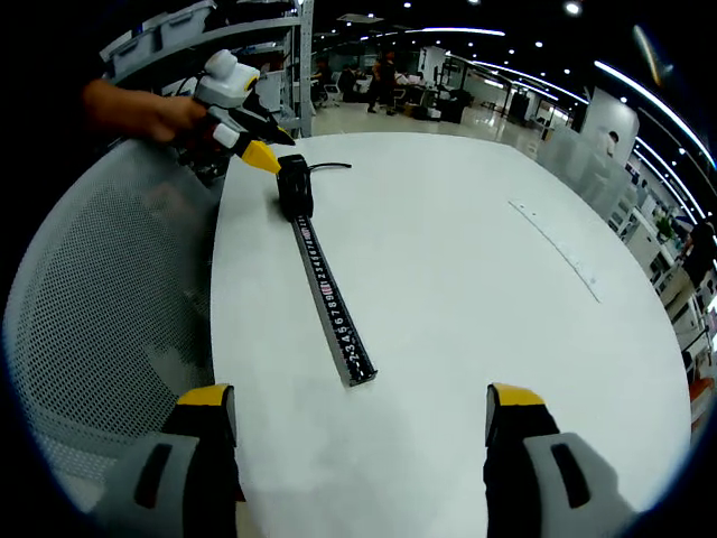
What is the distance between the camera and pixel (511,142)?
359.4 centimeters.
Depth ordering question: pixel (359,295) in front of pixel (312,371) relative to the camera? True or false?
False.
Pixel (312,371) is how far from pixel (540,285)?
33.7 centimeters.
Ranking pixel (409,120) and pixel (540,285) by distance from the camera, which comes out farther?
Pixel (409,120).
At what distance from the camera does the tape measure seen at (294,181) appear?
29.3 centimeters.
What distance separates pixel (355,77) from the camera?
390.0 centimeters.
